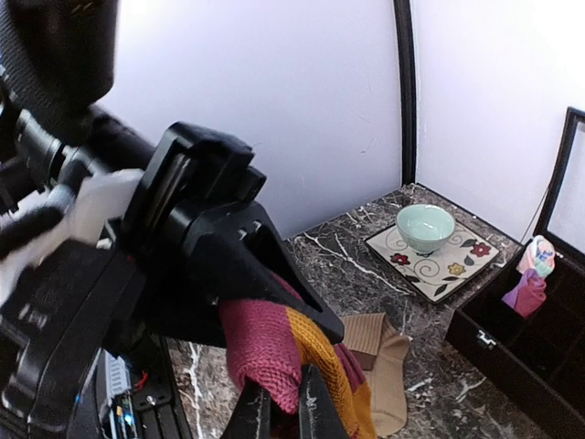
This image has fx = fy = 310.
Question: How far away from the viewer does pixel <334, 366> sit?
[1] 4.7cm [2] 9.8cm [3] 42.7cm [4] 20.5cm
Answer: 2

Question: How far is pixel <405, 270> from where the picture was taken?
[1] 11.5cm [2] 19.3cm [3] 32.3cm [4] 54.3cm
Answer: 4

Question: Could you check if pixel <58, 142> is closer to the camera than 8.4cm?
[1] Yes [2] No
Answer: 2

Question: how far away is pixel <298, 372> from the camera in this shot
[1] 14.6cm [2] 8.3cm
Answer: 2

Question: Would pixel <375, 395> be more than 87cm from the camera in this shot?
[1] Yes [2] No
Answer: 2

Question: farther from camera: pixel <211, 395> or pixel <55, 219>?
[1] pixel <55, 219> [2] pixel <211, 395>
Answer: 2

Question: Can you estimate how far pixel <298, 372> is from pixel <375, 395>?
[1] 68.7cm [2] 36.7cm
Answer: 2

